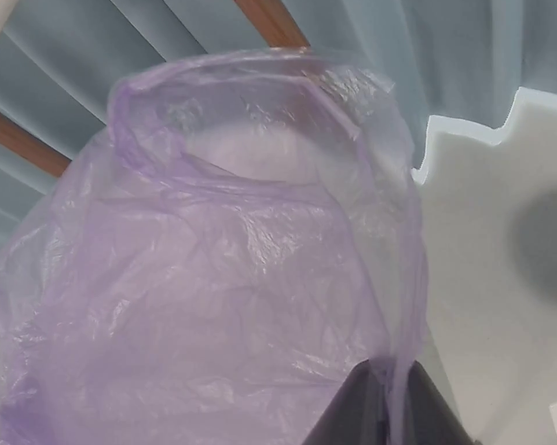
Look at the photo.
* **the spot at pixel (473, 249) depth (from camera) (centimetres):** 46
* **lens-to-spot at pixel (259, 7) distance (centimetres):** 16
* **estimated depth of the spot at pixel (518, 114) (centimetres):** 49
* **which farther the spot at pixel (454, 170) or the spot at pixel (181, 39):** spot at pixel (454, 170)
* **distance from camera to the spot at pixel (455, 217) (centimetres):** 50
* **the spot at pixel (446, 290) depth (from camera) (centimetres):** 47
* **estimated 3D distance, the spot at pixel (454, 170) to the spot at pixel (518, 114) (centimetres):** 21
